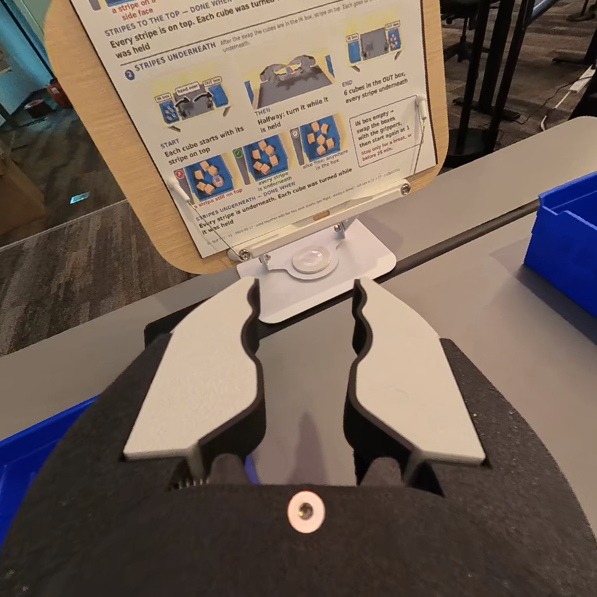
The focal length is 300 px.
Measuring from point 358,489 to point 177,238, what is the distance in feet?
0.984

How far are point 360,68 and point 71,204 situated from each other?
314.0 cm

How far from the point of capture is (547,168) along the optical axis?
1.717ft

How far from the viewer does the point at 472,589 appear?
41mm

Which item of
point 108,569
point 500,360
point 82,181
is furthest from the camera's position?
point 82,181

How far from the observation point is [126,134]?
10.34 inches

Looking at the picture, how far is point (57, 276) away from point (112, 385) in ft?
7.842

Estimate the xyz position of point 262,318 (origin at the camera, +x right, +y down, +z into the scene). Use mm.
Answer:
(-49, 29, 429)

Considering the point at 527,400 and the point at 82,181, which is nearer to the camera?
the point at 527,400

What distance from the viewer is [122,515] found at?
53 millimetres

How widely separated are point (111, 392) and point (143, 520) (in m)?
0.035

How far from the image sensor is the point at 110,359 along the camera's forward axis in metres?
0.444

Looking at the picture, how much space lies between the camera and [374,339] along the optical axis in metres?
0.091

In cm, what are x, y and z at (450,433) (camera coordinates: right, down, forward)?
(3.3, 3.0, 6.5)

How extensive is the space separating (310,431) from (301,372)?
7.0cm

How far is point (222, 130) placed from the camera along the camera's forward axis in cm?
27.7

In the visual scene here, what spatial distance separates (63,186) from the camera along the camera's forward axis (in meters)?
2.984

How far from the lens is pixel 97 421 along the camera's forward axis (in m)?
0.068

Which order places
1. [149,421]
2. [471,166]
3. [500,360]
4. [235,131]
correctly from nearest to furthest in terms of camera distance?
[149,421], [235,131], [500,360], [471,166]

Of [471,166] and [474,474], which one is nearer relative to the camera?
[474,474]

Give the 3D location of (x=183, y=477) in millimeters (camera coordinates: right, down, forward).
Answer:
(-23, 36, 63)

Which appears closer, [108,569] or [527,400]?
[108,569]

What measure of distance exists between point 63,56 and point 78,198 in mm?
3105
